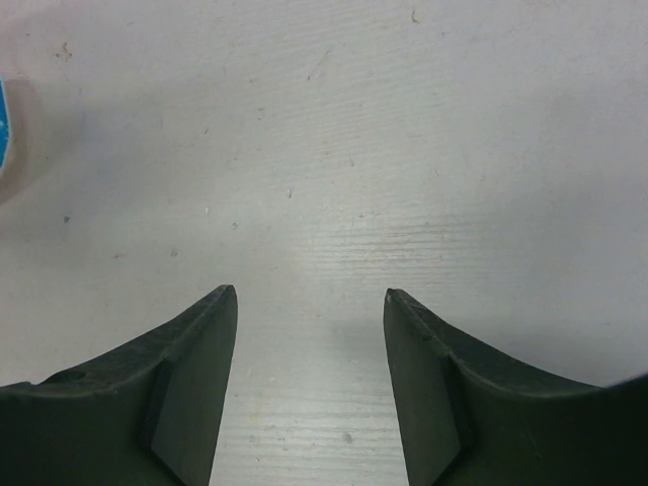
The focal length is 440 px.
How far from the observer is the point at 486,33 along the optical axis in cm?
22.4

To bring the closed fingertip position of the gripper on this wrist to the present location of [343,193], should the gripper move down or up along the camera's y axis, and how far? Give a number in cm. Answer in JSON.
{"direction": "up", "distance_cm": 4.4}

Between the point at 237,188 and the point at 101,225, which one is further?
the point at 101,225

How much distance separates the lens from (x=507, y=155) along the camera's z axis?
0.698ft

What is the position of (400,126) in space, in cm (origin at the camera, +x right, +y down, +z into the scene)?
(4.0, -6.1, 23.2)

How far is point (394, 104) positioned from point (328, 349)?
0.439 ft

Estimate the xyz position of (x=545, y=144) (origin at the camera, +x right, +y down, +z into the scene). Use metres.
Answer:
(0.105, -0.047, 0.208)

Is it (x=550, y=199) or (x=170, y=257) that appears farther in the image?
(x=170, y=257)

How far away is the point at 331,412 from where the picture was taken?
0.223m

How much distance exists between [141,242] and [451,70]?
0.680 feet

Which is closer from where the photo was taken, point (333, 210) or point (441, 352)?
point (441, 352)

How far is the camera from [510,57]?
21.8 centimetres

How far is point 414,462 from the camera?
0.106 meters

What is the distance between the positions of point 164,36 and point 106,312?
18.6 cm

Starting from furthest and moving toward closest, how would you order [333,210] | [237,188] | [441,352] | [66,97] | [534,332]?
[66,97]
[237,188]
[333,210]
[534,332]
[441,352]

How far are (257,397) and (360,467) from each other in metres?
0.064

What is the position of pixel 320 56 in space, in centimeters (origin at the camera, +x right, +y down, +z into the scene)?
(-0.2, -10.7, 25.2)

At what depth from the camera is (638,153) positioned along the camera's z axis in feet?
0.641

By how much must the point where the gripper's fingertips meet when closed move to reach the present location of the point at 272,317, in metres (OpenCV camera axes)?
(-0.023, 0.023, 0.091)

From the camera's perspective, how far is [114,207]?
0.285 meters

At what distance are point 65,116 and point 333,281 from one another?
0.235 m

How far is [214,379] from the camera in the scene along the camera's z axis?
11.5 centimetres

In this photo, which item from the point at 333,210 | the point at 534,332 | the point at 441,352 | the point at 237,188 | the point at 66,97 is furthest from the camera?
the point at 66,97

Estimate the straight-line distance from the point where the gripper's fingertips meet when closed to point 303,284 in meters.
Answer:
0.088

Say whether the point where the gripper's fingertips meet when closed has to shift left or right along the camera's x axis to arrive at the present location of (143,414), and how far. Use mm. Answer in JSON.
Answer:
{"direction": "left", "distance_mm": 23}

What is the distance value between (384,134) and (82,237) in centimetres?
20.9

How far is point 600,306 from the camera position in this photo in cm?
19.2
